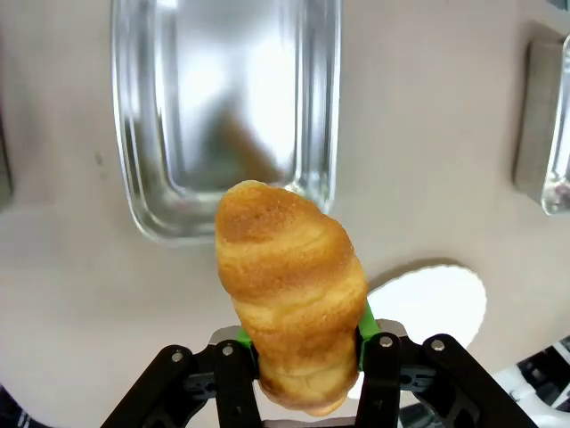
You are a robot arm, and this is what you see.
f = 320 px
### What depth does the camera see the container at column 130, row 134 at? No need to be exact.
approx. 18 cm

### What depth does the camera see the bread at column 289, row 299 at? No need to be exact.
approx. 10 cm

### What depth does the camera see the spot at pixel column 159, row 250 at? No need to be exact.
approx. 26 cm

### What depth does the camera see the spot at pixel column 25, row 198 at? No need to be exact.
approx. 22 cm

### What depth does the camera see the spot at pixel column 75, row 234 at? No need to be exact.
approx. 24 cm

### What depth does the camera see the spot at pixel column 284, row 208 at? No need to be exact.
approx. 10 cm

